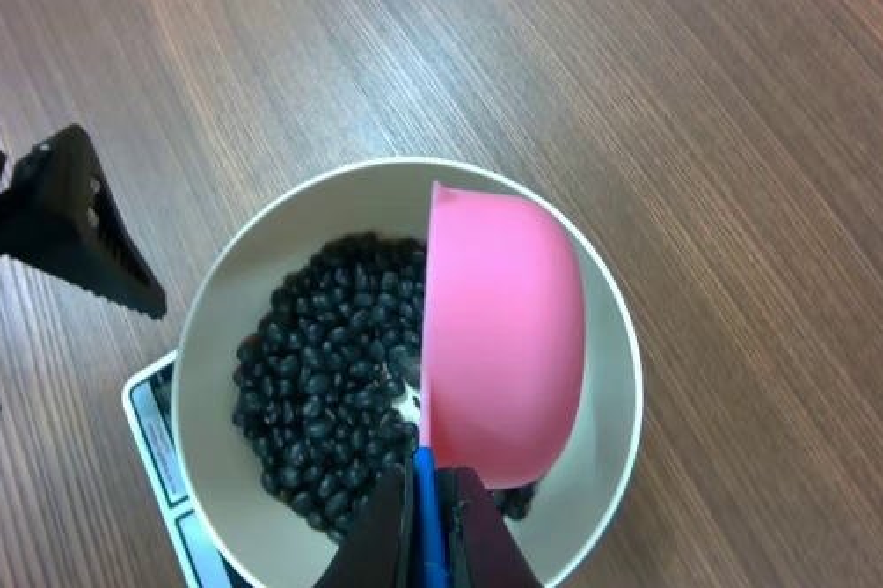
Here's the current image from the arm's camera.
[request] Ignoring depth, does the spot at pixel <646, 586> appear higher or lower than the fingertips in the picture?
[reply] lower
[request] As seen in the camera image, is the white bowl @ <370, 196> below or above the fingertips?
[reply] above
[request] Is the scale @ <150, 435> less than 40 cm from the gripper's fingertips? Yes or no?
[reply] yes
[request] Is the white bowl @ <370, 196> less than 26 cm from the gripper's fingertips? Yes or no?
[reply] yes
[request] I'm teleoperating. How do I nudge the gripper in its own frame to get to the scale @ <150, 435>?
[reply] 14.9 cm left, 12.4 cm down, 16.5 cm forward
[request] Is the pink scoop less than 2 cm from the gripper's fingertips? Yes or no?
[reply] no
